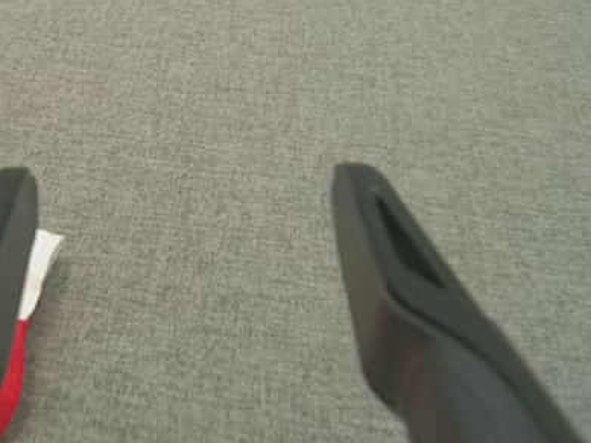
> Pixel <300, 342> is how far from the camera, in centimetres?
18.8 cm
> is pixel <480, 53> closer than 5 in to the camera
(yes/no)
no
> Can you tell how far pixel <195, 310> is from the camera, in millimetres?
188 mm
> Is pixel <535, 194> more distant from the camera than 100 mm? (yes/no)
yes
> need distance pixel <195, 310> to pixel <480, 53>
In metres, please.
0.155 m
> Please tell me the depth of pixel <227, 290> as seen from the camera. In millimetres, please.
193 mm
